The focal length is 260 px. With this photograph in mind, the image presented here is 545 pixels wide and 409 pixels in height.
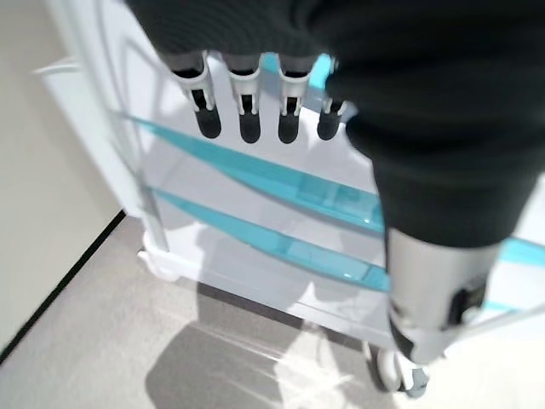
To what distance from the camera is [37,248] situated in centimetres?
51.3

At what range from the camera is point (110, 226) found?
2.241 ft

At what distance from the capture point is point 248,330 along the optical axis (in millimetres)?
617

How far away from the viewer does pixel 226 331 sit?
60.6 centimetres

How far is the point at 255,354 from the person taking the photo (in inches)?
23.26

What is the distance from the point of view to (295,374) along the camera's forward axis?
584mm

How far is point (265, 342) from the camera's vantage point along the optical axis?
0.608m

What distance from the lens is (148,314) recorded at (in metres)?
0.593

